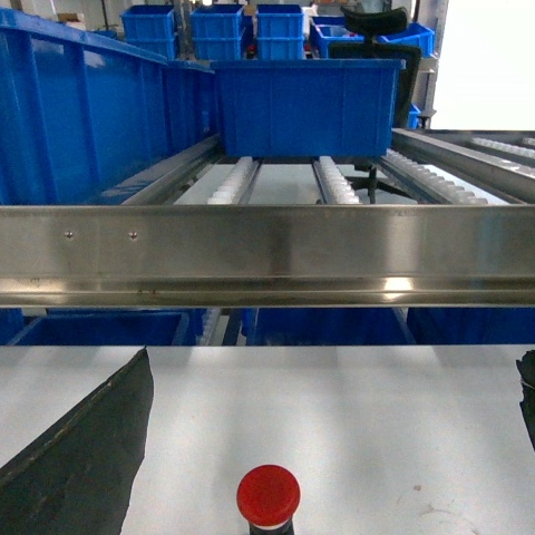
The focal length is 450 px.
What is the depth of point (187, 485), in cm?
34.8
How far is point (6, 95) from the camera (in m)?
0.355
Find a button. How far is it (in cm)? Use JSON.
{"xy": [266, 495], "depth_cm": 26.6}
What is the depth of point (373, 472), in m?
0.361
